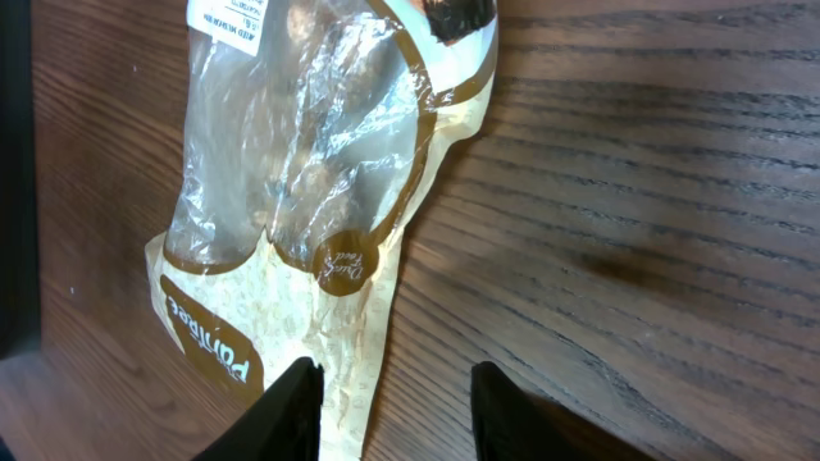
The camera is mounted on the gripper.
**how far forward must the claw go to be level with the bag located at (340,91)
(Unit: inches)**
I'd say 2.4 in.

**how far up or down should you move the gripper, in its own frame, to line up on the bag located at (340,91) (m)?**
It's 0.057 m up.

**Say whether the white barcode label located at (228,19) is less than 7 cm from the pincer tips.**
no

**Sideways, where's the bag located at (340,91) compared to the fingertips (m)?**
That's 0.021 m left.

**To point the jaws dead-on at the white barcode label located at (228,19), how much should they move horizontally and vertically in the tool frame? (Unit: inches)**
It's 2.4 in left and 3.1 in up.

